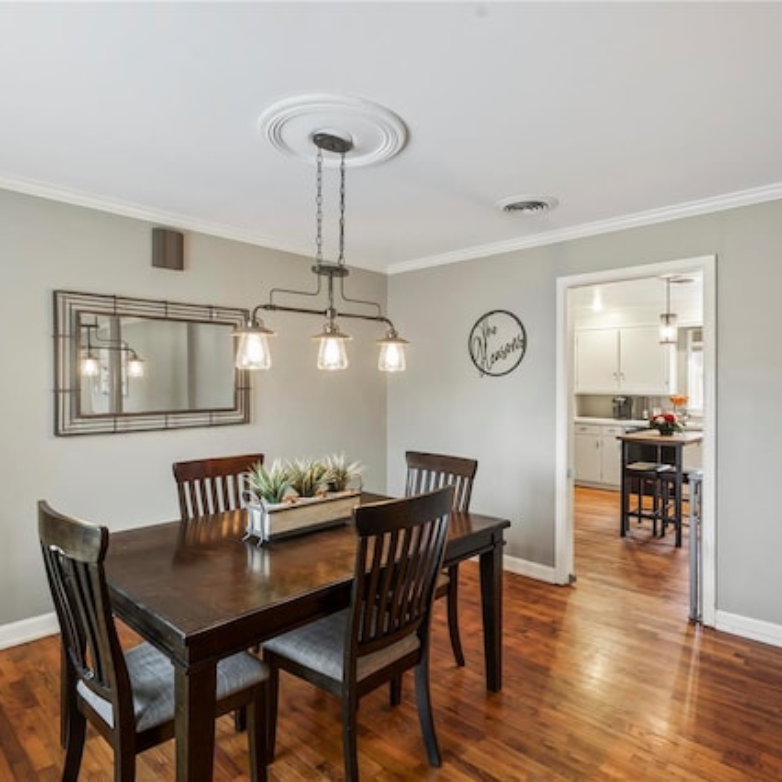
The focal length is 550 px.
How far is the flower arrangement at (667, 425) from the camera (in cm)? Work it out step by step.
Edges: (649, 425), (681, 425)
Real size ~ 29.4 cm
Apparent size = 681 - 649 = 32 px
Depth = focal length * real size / apparent size = 550 * 29.4 / 32 = 505.3 cm
